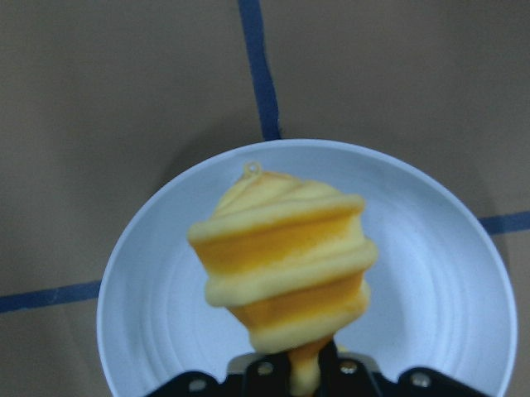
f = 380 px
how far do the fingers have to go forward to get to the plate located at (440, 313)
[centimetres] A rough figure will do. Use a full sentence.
The forward distance from the fingertips along the approach axis to the plate is 3 centimeters.

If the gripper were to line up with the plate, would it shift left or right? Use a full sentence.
Aligning the TCP with the plate requires a shift to the right.

